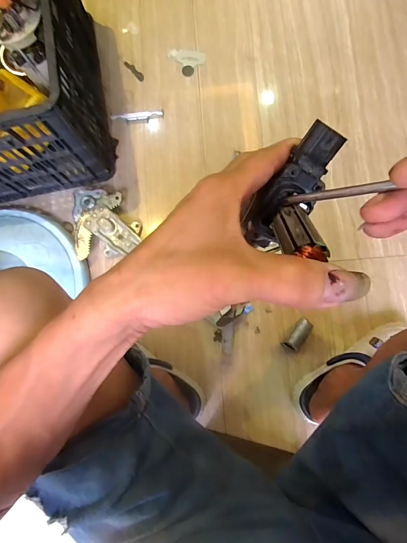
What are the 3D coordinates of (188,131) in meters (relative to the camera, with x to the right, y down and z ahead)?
(-0.035, -0.338, 0.779)

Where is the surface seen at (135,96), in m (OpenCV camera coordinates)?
(-0.168, -0.435, 0.799)

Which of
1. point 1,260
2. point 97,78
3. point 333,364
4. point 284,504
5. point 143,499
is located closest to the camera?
point 143,499

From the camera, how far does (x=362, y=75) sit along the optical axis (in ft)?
2.568

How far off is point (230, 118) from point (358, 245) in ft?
1.383

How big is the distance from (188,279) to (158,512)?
28.7 centimetres

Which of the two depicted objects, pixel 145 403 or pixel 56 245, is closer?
pixel 145 403

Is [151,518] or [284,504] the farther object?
[284,504]

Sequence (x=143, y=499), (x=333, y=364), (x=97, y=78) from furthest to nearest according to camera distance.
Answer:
(x=97, y=78), (x=333, y=364), (x=143, y=499)

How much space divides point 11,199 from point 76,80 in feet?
1.072

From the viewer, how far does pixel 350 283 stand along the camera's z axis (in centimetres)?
14.9

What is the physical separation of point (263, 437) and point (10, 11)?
0.928 metres

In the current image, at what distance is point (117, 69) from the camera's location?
80.6 cm

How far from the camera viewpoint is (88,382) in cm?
21.5

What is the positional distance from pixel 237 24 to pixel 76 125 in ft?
1.711

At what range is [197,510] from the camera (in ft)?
1.163

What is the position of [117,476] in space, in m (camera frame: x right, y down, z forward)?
(-0.078, 0.187, 0.300)

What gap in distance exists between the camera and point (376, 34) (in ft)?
2.558

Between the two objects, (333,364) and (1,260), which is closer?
(333,364)

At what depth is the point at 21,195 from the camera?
0.762 meters

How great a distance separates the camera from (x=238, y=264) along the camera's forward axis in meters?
0.152

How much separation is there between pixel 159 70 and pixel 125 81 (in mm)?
90

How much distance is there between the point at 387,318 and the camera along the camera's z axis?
0.689 meters
